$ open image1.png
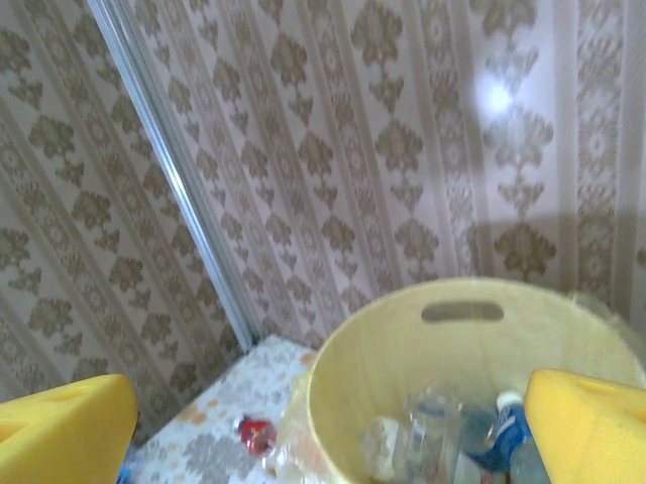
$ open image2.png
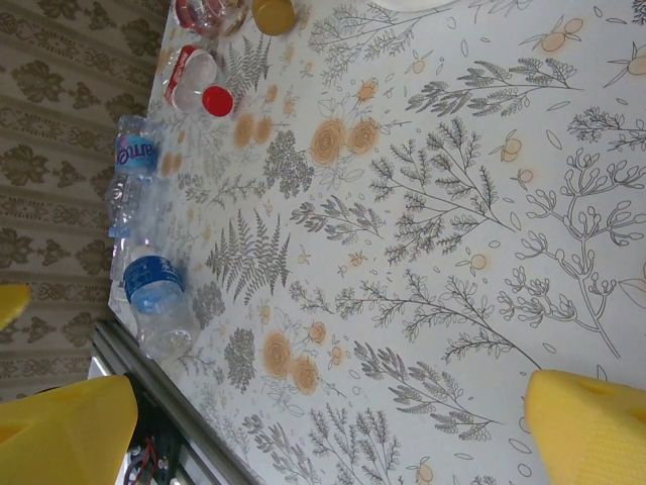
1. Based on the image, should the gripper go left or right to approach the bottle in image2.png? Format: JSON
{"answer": "left"}
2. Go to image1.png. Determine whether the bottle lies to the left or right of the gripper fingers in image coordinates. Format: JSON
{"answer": "right"}
